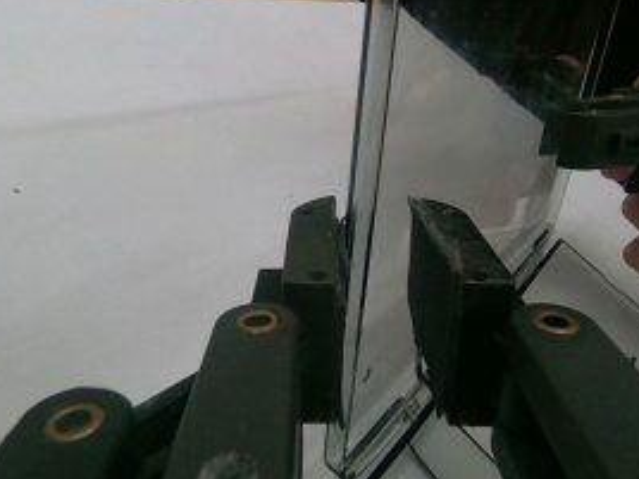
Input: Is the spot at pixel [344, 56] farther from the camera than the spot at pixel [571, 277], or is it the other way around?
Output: the spot at pixel [344, 56]
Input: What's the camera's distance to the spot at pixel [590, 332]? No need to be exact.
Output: roughly 3in
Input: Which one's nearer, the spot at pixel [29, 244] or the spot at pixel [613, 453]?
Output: the spot at pixel [613, 453]
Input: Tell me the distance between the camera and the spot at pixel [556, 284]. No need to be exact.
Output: roughly 12in
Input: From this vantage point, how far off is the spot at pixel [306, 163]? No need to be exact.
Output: roughly 11in
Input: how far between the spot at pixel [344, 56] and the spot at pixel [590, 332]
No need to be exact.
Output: roughly 14in
